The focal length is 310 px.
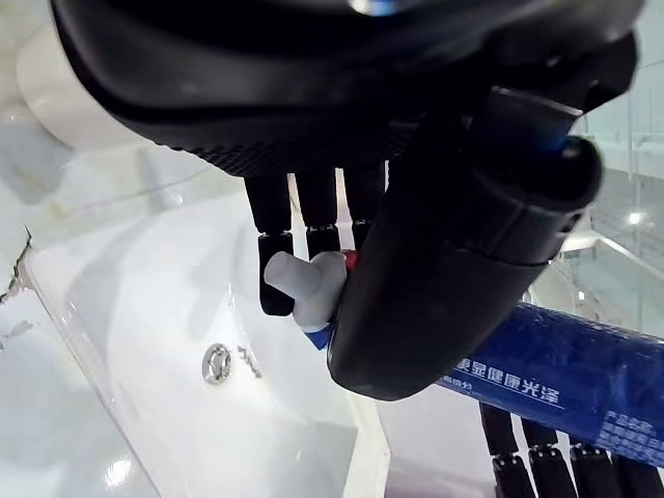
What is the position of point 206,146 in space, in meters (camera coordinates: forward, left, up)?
(0.068, 0.030, 0.024)

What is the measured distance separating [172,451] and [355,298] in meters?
0.389

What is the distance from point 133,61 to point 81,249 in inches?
9.26

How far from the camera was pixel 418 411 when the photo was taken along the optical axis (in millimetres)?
559

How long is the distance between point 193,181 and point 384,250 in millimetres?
289

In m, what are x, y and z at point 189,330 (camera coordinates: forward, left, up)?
(0.381, 0.190, -0.084)

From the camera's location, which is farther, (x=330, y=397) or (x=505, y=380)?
(x=330, y=397)

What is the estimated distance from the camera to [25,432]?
0.173 meters

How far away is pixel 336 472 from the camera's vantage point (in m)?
0.458

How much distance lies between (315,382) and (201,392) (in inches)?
6.24

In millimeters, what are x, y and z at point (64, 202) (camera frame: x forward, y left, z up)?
(199, 177, 37)

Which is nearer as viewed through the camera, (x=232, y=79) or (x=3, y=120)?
(x=232, y=79)

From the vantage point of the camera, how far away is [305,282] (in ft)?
0.342

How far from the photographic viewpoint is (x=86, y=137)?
0.203 metres

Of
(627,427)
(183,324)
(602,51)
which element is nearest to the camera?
(602,51)

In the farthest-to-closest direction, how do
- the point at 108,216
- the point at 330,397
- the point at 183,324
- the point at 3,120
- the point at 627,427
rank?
the point at 330,397 → the point at 183,324 → the point at 108,216 → the point at 3,120 → the point at 627,427

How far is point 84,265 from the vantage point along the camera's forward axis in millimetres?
229

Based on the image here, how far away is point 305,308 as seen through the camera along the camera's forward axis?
105mm

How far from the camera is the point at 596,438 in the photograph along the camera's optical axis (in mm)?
87

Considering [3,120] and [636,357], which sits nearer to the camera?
[636,357]

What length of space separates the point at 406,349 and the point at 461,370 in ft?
0.122

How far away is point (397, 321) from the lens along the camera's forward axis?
6.8 centimetres

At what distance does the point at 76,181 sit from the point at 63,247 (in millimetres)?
44
